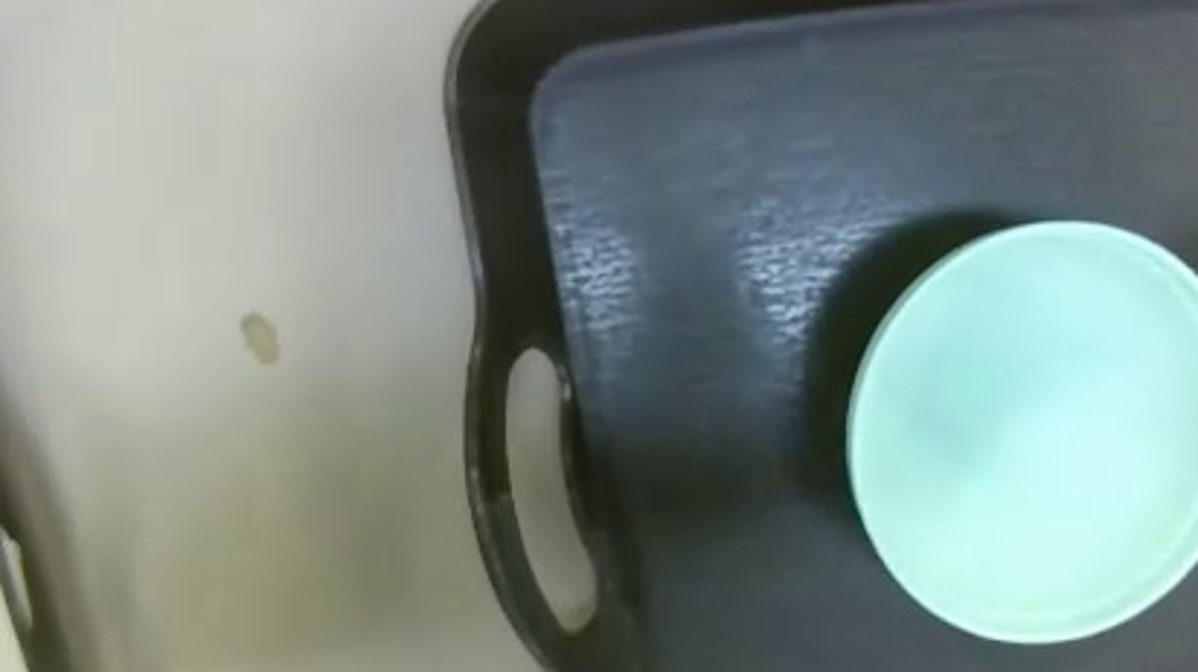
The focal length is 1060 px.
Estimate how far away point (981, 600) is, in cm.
30.2
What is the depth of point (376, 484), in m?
0.299
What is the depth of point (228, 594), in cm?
29.7
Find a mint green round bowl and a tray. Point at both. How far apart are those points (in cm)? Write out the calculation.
Mint green round bowl: at (1054, 394), depth ≈ 30.7 cm
Tray: at (716, 146), depth ≈ 29.5 cm
Difference across the image ≈ 12.4 cm
Depth difference = 30.7 − 29.5 = 1.2 cm
Straight-line distance = √(difference across the image² + depth difference²) = √(12.4² + 1.2²) = 12.5 cm
